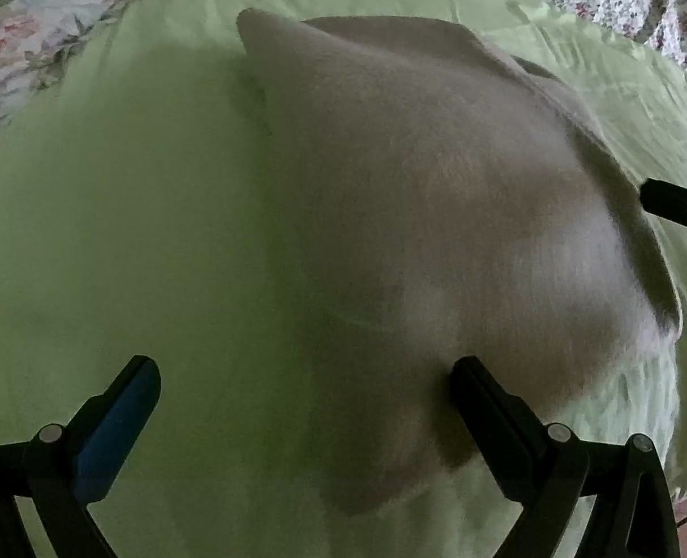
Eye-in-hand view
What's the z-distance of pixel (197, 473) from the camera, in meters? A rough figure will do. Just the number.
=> 0.13
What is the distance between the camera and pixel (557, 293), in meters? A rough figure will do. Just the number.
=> 0.14
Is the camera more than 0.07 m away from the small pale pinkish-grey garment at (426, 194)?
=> Yes.
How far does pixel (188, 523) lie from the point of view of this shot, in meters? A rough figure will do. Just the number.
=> 0.12
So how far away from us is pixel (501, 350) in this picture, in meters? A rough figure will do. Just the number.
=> 0.12
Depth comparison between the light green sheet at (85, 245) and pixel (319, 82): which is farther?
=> light green sheet at (85, 245)
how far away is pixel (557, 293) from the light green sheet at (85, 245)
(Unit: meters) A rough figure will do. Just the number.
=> 0.26
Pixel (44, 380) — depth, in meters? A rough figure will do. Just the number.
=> 0.13
